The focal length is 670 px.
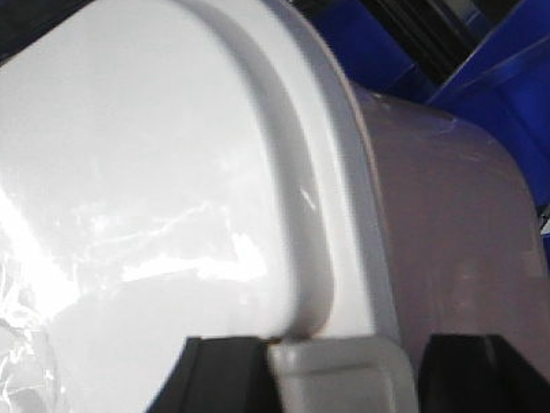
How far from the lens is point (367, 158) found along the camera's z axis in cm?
12.0

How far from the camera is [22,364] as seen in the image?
6.92 inches

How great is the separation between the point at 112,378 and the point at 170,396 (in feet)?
0.196

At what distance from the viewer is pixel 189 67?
13.7cm

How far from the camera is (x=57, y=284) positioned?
16.5 cm

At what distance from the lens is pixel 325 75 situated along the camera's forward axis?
4.96 inches

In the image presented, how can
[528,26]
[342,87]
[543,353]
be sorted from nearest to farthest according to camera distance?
[342,87] → [543,353] → [528,26]

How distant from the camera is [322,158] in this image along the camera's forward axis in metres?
0.119

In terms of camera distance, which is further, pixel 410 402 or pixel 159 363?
pixel 159 363

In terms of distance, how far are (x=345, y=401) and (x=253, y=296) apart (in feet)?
0.086

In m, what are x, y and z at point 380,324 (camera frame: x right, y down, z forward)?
(0.018, 0.020, 0.113)

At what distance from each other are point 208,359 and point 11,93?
3.86 inches

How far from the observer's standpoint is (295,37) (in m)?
0.129

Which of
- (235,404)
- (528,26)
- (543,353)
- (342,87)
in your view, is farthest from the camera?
(528,26)

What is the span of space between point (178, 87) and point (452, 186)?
0.069 m

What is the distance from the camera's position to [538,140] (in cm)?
64.4

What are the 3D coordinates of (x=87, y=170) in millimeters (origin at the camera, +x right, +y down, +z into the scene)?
(-42, -8, 157)

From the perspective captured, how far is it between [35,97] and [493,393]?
0.125 m

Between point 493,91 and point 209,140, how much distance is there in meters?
0.617

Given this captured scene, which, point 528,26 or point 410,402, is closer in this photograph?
point 410,402

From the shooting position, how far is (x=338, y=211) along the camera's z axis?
4.58 inches

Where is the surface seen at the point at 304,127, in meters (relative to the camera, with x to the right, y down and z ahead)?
(0.005, -0.014, 0.122)

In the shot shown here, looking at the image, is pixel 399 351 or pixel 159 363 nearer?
pixel 399 351
